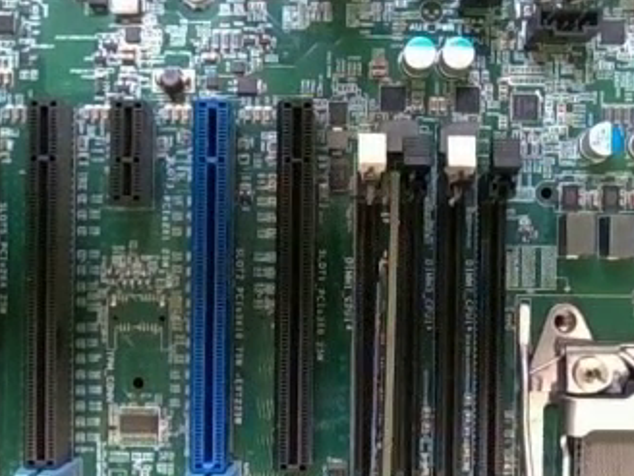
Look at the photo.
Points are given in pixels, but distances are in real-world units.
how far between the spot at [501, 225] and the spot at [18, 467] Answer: Close to 136 mm.
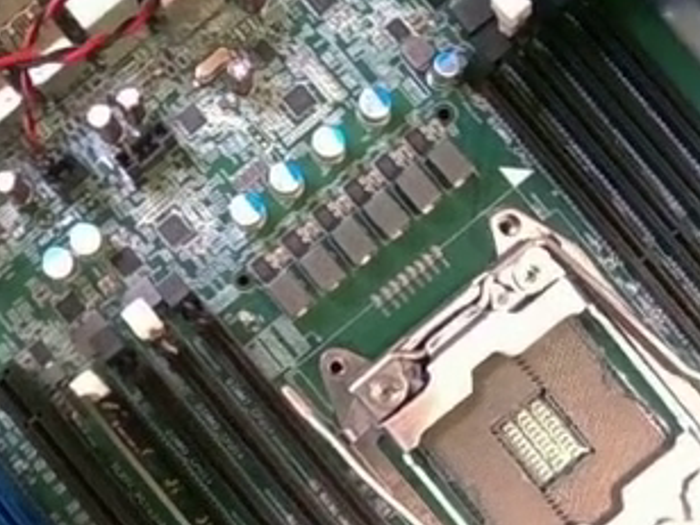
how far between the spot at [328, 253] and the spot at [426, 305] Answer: Close to 28 mm.
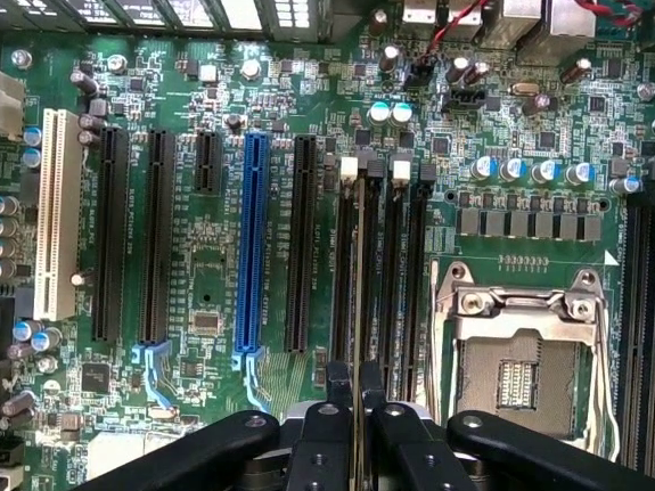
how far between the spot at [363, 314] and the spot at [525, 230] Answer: Close to 76 mm.
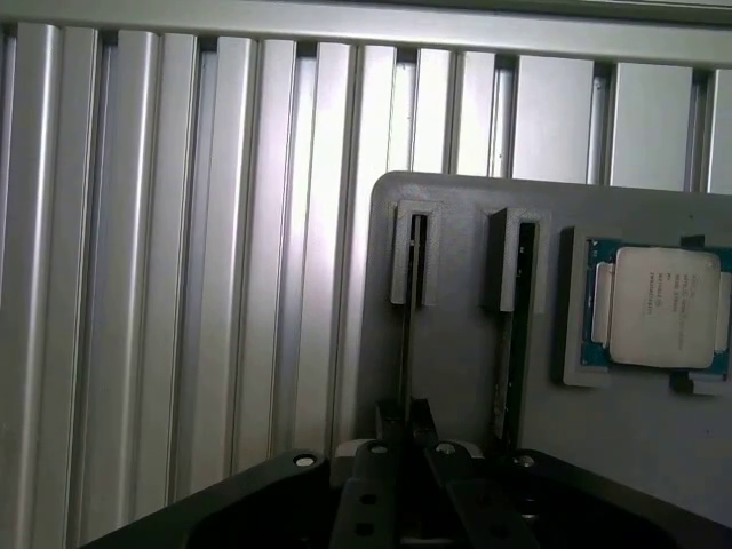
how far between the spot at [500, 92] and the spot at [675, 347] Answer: Close to 116 mm.
